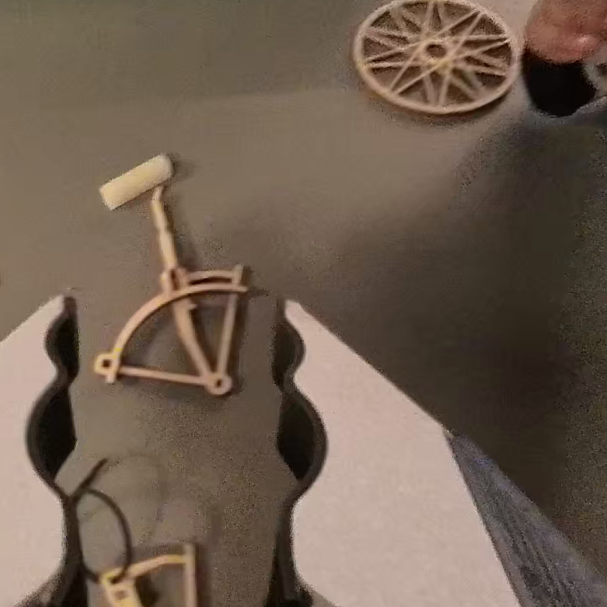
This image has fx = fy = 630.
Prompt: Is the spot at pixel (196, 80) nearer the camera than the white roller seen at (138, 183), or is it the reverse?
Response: The white roller seen at (138, 183)

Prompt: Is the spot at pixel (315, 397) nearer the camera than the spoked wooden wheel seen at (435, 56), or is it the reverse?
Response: The spot at pixel (315, 397)

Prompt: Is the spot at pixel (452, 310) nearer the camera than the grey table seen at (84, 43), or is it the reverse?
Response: The spot at pixel (452, 310)

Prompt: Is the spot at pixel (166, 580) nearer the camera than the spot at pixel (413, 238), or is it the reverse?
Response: The spot at pixel (166, 580)

